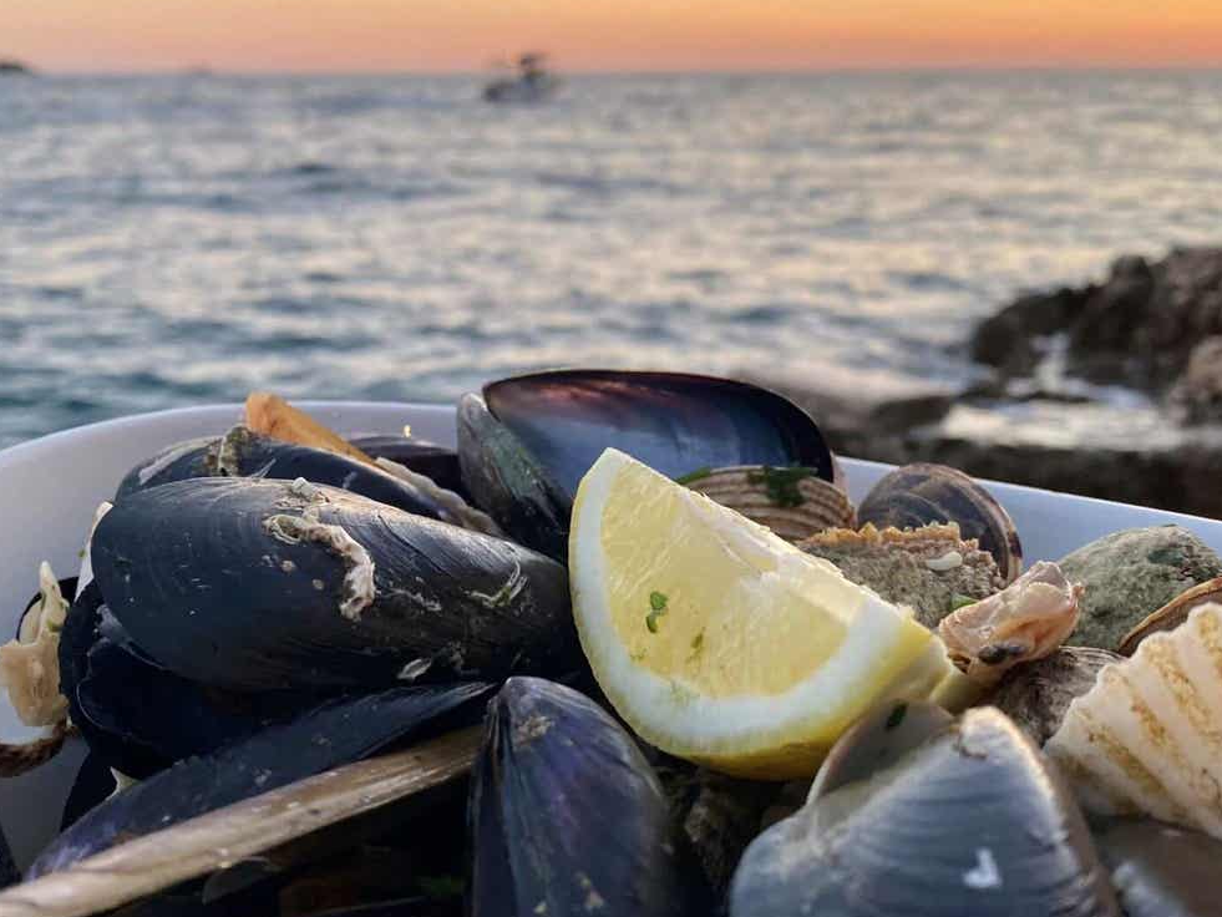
### For this image, is the spot at pixel column 8, row 570 less than 63cm away from the camera?
yep

### Camera distance of the open mussel shell located at column 322, row 589? Answer in cm. No need to be exact.
The open mussel shell located at column 322, row 589 sits 27cm from the camera.

### Which is nearer in depth, the spot at pixel column 70, row 476 or the lemon wedge?
Comparing the spot at pixel column 70, row 476 with the lemon wedge, the nearer to the camera is the lemon wedge.

### What depth would a depth sensor at the camera report for the spot at pixel column 117, row 552? Answer in cm. No need to be exact.
Seen from the camera, the spot at pixel column 117, row 552 lies at a depth of 28cm.

### How far away does the spot at pixel column 161, row 550 sit from the point where this was shot? Answer in cm. No need to be exact.
The spot at pixel column 161, row 550 has a depth from the camera of 28cm.

